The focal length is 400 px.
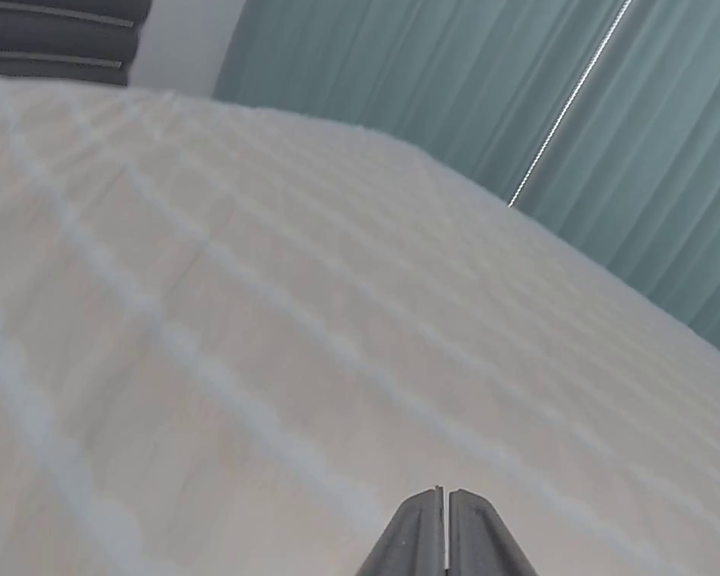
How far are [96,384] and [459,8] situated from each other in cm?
160.5

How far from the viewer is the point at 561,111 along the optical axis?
116.5cm

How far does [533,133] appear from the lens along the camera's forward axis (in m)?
1.24

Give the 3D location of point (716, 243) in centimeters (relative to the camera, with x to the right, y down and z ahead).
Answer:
(116.4, -15.8, 97.4)

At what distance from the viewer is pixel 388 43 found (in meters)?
1.45

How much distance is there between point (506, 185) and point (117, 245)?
52.56 inches

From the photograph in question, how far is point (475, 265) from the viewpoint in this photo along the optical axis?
464 millimetres

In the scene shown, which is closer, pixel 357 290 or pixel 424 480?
pixel 424 480

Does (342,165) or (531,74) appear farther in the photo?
(531,74)

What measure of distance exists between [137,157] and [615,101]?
4.411 feet

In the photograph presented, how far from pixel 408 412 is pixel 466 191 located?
0.73 m

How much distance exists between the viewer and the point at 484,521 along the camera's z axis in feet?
0.24

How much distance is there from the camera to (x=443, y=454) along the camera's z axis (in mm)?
197

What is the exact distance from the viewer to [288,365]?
213 millimetres

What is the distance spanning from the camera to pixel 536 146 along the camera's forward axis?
1243mm

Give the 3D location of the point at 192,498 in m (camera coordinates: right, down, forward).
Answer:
(-0.065, 0.077, 0.135)

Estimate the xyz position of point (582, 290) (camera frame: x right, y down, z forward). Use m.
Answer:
(0.364, 0.003, 0.586)

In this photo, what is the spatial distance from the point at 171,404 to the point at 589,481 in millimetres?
244

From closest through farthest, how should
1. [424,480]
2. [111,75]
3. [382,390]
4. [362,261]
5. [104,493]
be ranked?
1. [104,493]
2. [424,480]
3. [382,390]
4. [362,261]
5. [111,75]

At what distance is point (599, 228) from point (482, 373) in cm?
119.9

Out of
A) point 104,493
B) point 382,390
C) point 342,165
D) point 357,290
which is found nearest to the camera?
point 104,493

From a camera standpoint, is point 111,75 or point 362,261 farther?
point 111,75

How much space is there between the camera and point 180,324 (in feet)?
0.67
